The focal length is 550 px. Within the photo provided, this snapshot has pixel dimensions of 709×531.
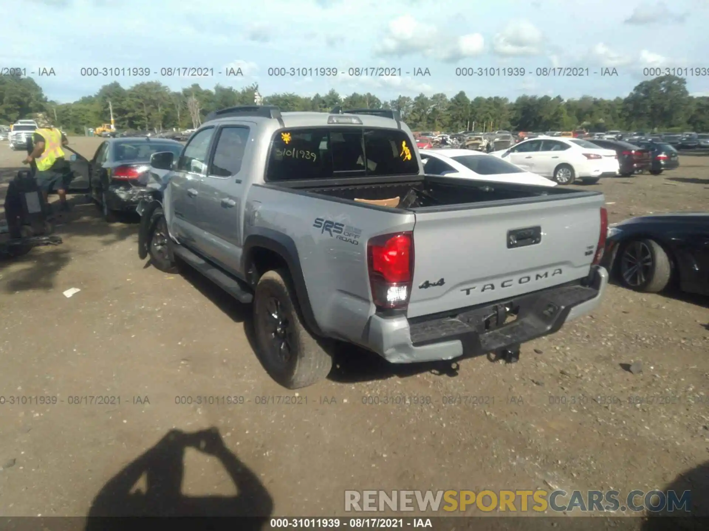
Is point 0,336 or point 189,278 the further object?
point 189,278

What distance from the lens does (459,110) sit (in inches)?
2889

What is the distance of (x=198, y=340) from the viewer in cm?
513

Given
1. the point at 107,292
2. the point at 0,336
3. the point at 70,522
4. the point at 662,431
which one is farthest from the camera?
the point at 107,292

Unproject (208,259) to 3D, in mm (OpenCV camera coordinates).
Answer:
(-1513, -67, 5703)

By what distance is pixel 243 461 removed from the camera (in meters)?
3.39

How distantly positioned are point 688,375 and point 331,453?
116 inches

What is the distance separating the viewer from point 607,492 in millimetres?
3082

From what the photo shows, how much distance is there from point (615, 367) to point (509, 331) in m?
1.47

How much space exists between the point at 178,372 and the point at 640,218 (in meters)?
5.33

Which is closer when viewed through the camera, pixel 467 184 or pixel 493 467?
pixel 493 467

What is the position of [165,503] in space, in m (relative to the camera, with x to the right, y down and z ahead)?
(-1.04, 1.31, 3.03)

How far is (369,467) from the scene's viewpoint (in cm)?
332

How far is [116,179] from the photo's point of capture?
980cm

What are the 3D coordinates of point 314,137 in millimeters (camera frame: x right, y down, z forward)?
(-352, -1117, 4805)

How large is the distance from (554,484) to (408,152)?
11.1 ft

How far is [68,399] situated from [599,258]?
162 inches

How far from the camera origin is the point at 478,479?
3201 millimetres

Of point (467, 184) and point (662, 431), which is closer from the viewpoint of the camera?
point (662, 431)

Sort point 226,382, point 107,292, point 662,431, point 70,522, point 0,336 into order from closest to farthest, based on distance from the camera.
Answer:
point 70,522, point 662,431, point 226,382, point 0,336, point 107,292

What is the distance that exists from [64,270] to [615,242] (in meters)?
6.97

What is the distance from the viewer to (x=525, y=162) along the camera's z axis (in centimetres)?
1841

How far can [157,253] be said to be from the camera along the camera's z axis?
7.20m
